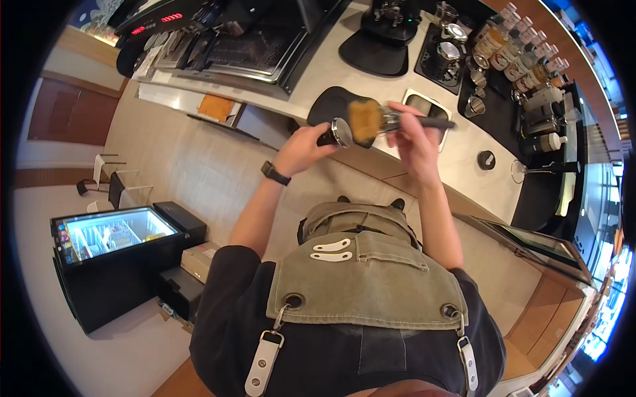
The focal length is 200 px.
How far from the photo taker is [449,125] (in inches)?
20.78

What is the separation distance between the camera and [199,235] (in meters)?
1.453

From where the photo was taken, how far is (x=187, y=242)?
4.209 ft

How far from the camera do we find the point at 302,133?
368mm

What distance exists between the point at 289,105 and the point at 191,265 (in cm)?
126.5

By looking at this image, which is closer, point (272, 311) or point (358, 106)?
point (272, 311)

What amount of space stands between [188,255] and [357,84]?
1.496 m

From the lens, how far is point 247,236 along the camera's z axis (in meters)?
0.363

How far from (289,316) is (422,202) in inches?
11.39

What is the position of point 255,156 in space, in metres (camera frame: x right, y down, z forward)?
(-0.548, -0.341, 1.496)

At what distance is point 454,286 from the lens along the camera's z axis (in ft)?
0.733

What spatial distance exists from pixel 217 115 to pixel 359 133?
67.6 cm

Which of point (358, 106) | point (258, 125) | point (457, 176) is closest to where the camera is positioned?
point (358, 106)

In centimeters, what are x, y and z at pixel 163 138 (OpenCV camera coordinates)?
(-163.3, -62.1, 149.2)

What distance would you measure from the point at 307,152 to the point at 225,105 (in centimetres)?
51.9

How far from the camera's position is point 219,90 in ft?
1.972

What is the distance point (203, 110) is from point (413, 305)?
3.059ft

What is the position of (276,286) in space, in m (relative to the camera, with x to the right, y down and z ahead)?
(-0.060, 0.104, 0.224)

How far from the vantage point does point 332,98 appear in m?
0.766

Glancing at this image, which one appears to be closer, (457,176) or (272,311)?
(272,311)

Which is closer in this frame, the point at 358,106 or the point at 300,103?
the point at 358,106

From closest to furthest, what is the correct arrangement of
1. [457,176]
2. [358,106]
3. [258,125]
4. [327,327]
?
[327,327] → [358,106] → [457,176] → [258,125]

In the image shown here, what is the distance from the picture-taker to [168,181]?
1578mm
